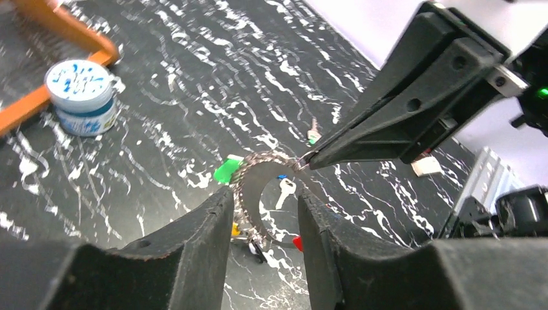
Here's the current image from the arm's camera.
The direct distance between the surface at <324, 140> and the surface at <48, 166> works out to 325 mm.
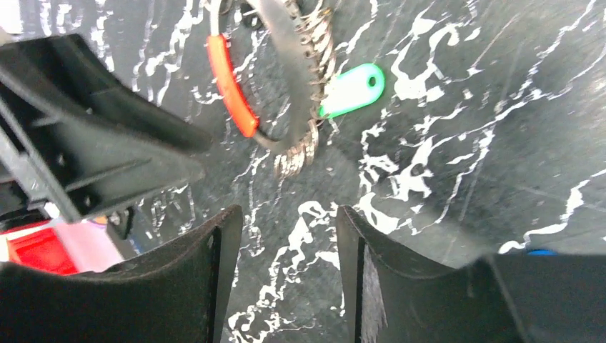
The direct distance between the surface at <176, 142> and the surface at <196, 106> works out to 49 mm.
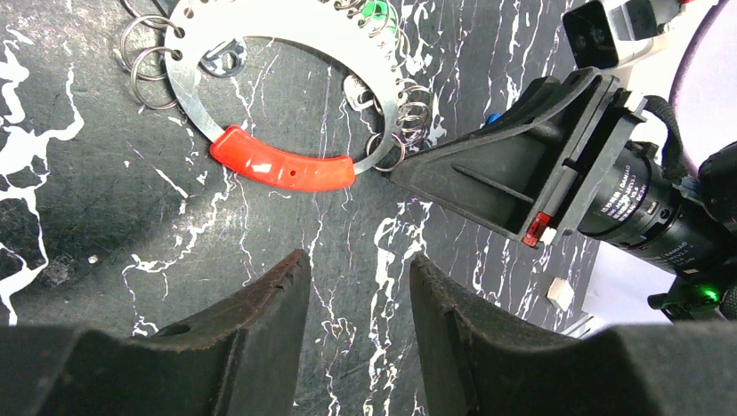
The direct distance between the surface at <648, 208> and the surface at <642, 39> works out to 95 mm.
